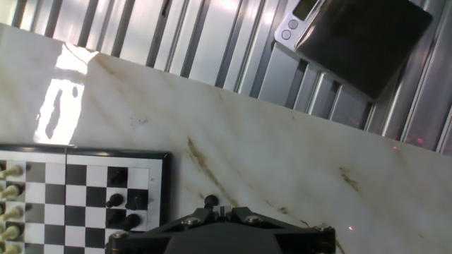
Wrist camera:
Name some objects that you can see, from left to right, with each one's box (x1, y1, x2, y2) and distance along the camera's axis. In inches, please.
1. black and white chessboard: [0, 145, 171, 254], 13.6 in
2. white chess piece: [0, 165, 23, 179], 13.6 in
3. white chess piece: [0, 207, 23, 222], 13.6 in
4. white chess piece: [0, 185, 20, 198], 13.5 in
5. white chess piece: [0, 226, 20, 240], 13.6 in
6. black chess piece: [105, 211, 126, 227], 13.4 in
7. black chess piece: [106, 193, 124, 208], 13.2 in
8. black chess piece: [109, 170, 127, 184], 13.4 in
9. black chess piece: [124, 214, 141, 231], 13.2 in
10. black chess piece: [126, 195, 148, 210], 13.4 in
11. black chess piece: [204, 195, 219, 209], 13.6 in
12. digital pocket scale: [275, 0, 432, 99], 12.7 in

